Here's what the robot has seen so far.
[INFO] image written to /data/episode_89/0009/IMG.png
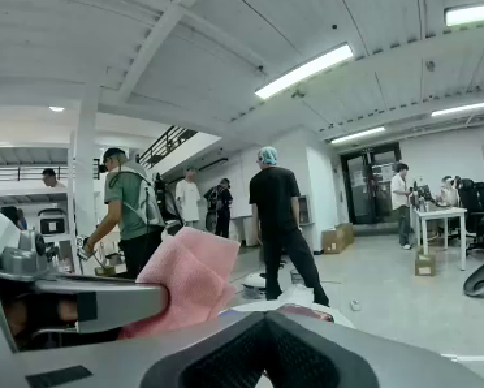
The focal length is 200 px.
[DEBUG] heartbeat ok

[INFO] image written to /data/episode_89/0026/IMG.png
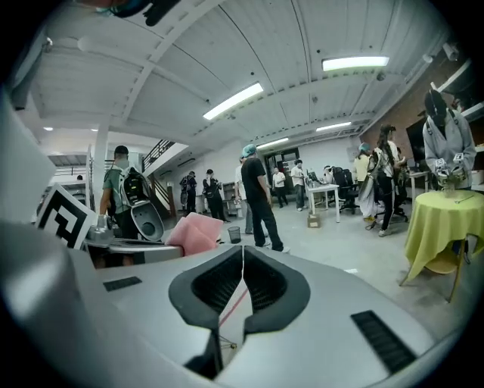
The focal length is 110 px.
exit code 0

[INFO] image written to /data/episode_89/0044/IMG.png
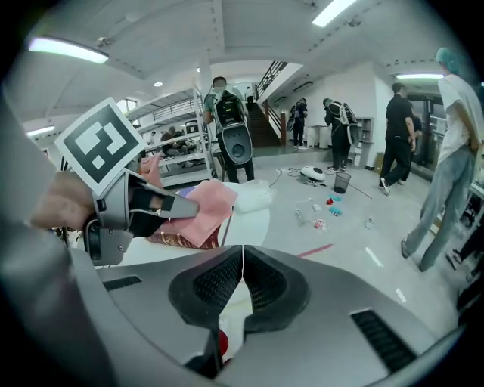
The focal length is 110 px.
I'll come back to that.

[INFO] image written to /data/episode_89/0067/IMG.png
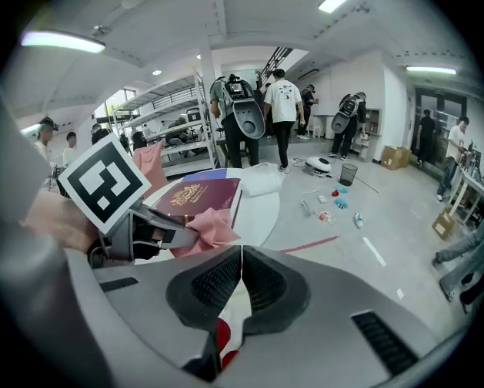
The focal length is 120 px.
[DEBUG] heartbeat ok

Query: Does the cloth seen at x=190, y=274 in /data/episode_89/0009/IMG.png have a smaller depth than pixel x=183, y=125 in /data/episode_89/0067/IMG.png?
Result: Yes.
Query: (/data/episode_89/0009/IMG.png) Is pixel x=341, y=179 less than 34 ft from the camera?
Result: Yes.
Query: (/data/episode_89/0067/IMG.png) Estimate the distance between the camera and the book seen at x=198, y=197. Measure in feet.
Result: 1
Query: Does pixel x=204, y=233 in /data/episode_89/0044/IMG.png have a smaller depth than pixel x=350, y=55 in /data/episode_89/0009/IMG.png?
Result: Yes.
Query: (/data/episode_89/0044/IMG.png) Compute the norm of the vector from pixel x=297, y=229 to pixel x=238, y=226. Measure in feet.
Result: 3
